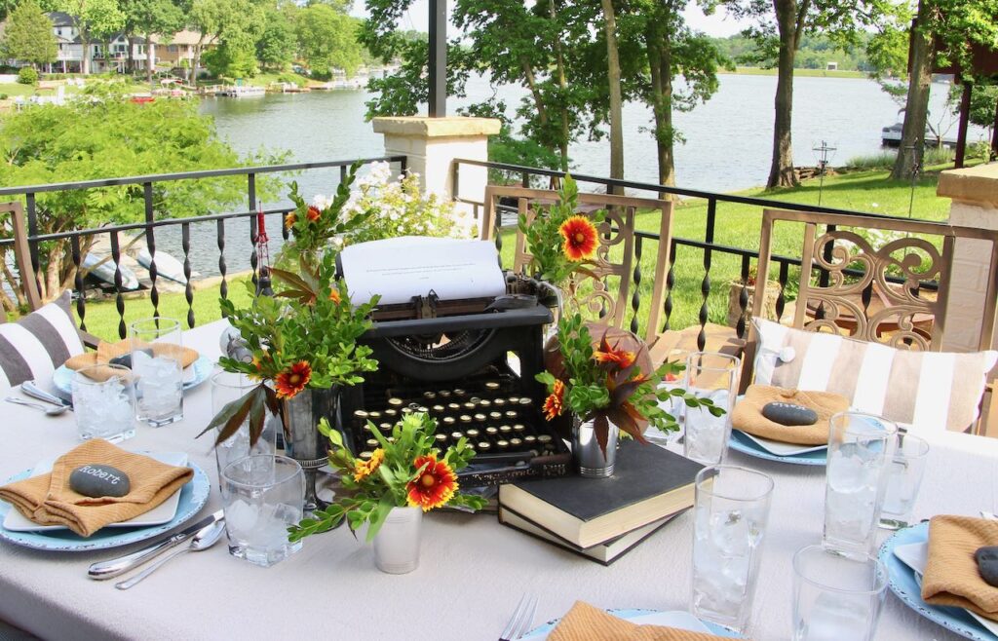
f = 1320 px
1. Let me know the depth of the silver knife. (in meters) Roughly is fine. Use a full sentence.
Measured from the camera, the silver knife is 1.4 m away.
2. Need to know if the vintage typewriter is further from the camera than the flower arrangement @ (391, 476). True or false?
True.
3. Which is the far one, the black hardcover book @ (607, 499) or the blue plate @ (198, 366)? Use a full sentence.
In this photo, of the black hardcover book @ (607, 499) and the blue plate @ (198, 366), the more distant one is the blue plate.
4. Find the depth of the surface at (423, 389). (in meters) Roughly is fine. Use a full sentence.
The surface at (423, 389) appears at a camera distance of 1.7 m.
5. What's the camera depth reading for the surface at (637, 453) (meters)? Roughly is fine. Use a full sentence.
The surface at (637, 453) sits 1.6 m from the camera.
6. How long would a straight line from the black hardcover book @ (607, 499) to the surface at (423, 389) be (meters)? Roughly is fine. Use a full sentence.
The distance from the black hardcover book @ (607, 499) to the surface at (423, 389) is 0.3 m.
7. Looking at this photo, what's the depth of the surface at (531, 353) (meters)? Roughly is fine. Use a full sentence.
The surface at (531, 353) has a depth from the camera of 1.7 m.
